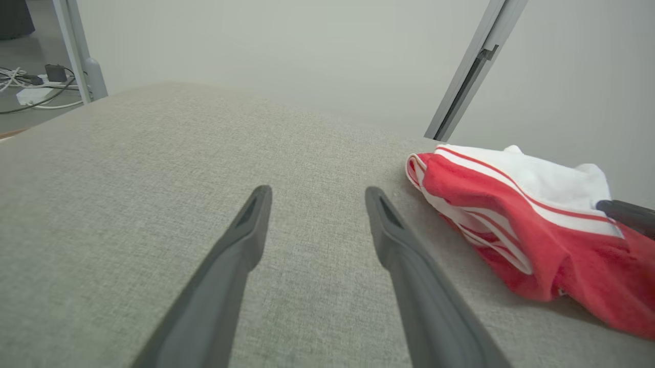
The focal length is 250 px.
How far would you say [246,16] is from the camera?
0.585 metres

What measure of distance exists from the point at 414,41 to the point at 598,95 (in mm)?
485

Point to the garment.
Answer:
(538, 225)

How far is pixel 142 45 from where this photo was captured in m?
0.655

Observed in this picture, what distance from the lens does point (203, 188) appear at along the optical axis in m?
0.205

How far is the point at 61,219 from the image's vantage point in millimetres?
160

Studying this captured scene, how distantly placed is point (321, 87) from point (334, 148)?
1.362ft

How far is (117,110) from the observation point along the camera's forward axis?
11.63 inches

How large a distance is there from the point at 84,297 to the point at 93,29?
2.818 feet

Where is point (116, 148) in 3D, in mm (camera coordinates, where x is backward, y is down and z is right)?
(-229, -25, -198)

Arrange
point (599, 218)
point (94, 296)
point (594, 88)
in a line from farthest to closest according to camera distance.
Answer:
point (594, 88) > point (599, 218) > point (94, 296)

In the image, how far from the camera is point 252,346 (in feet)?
0.413

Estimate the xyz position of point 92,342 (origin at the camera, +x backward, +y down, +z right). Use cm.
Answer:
(-11.4, 8.2, -11.4)

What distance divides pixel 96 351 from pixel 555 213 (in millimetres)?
298

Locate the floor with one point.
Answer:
(34, 56)

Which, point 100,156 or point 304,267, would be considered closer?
point 304,267

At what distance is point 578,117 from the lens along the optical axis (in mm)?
621

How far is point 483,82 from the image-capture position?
61.5cm

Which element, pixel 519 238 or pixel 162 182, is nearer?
pixel 519 238
